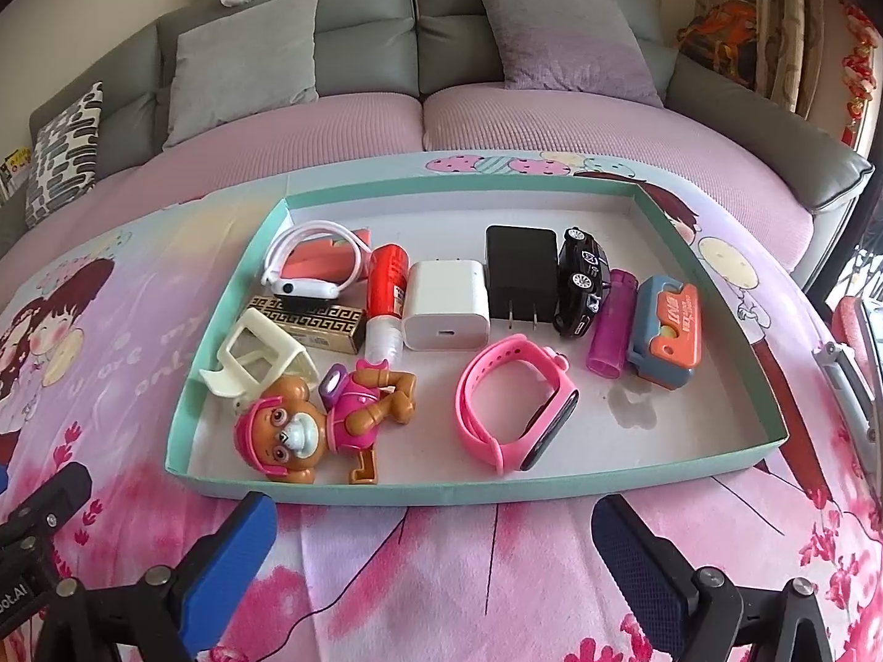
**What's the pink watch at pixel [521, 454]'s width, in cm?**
4.9 centimetres.

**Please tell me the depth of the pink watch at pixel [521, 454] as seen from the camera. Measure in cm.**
14.2 centimetres.

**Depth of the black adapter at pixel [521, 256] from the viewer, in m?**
0.193 metres.

